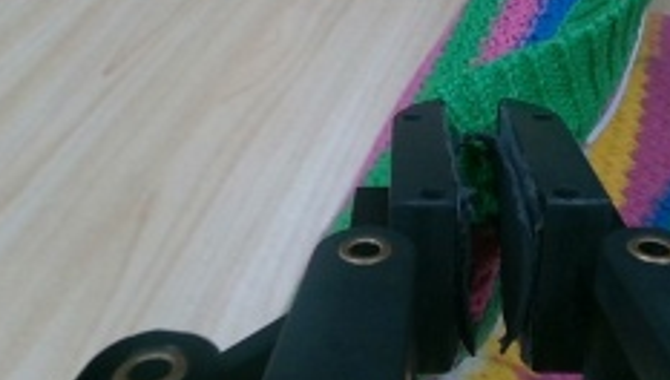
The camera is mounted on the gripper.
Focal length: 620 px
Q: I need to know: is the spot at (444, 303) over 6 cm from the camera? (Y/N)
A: Y
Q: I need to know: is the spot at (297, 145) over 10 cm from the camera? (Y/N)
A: Y
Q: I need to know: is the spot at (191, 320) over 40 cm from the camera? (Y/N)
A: N
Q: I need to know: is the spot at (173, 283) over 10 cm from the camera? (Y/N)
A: Y
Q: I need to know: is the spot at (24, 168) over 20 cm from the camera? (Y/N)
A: Y
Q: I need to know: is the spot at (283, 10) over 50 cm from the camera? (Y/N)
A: N
